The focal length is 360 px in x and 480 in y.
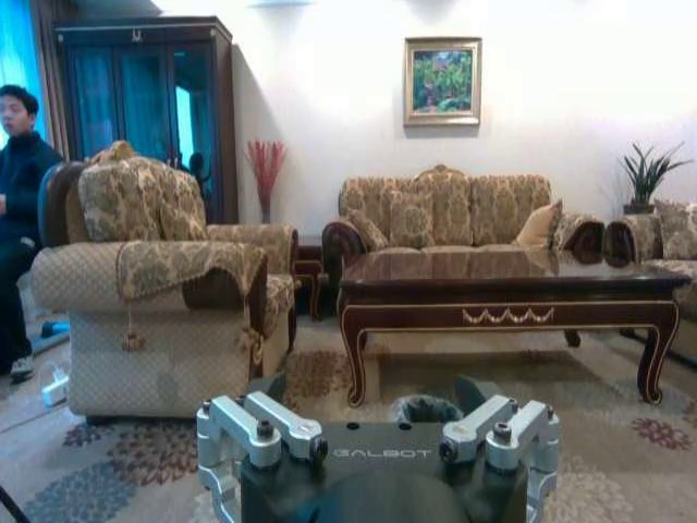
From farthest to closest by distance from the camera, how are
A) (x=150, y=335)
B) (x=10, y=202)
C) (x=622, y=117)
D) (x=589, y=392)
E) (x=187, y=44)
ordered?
1. (x=622, y=117)
2. (x=187, y=44)
3. (x=10, y=202)
4. (x=589, y=392)
5. (x=150, y=335)

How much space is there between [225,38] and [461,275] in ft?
9.697

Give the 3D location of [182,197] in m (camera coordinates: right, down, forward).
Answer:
(-1.038, -0.293, 2.141)

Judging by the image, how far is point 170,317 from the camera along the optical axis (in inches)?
62.19

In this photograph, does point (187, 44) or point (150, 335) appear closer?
point (150, 335)

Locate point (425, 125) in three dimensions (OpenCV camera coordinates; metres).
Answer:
(0.733, -1.042, 3.605)

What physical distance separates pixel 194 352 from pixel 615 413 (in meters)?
1.995

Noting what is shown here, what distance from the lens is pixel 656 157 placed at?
3515 mm

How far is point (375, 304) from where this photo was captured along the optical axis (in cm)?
175.1

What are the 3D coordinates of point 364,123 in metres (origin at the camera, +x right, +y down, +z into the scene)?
(0.112, -1.064, 3.625)

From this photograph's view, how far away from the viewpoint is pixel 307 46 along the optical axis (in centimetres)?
357.0

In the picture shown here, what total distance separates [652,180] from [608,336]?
4.980ft

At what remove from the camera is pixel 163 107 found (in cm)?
333.2

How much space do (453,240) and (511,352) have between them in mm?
1172

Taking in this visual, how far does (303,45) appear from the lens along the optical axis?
3.570m

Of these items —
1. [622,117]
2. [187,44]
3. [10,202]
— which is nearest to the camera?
[10,202]

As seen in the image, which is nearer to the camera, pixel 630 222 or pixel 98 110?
pixel 630 222

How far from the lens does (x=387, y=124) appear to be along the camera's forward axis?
361.9cm

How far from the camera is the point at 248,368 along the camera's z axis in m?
1.600

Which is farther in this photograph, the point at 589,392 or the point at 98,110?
the point at 98,110

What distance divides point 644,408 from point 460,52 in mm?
2778

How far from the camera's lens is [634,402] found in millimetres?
1763

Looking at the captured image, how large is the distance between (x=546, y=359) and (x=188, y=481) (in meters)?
2.069
